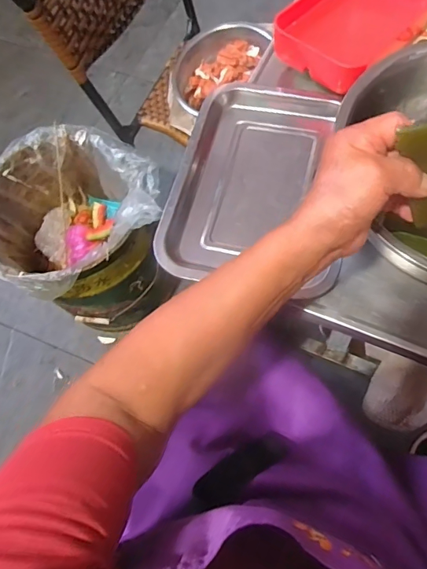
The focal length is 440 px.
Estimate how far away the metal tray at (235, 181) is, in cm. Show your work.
Edge pixels: (268, 88), (196, 280)
Real span ~ 22.4 cm
Apparent span = sqrt((268 - 196)**2 + (280 - 88)**2) = 205 px
Depth = focal length * real span / apparent span = 440 * 22.4 / 205 = 48.1 cm
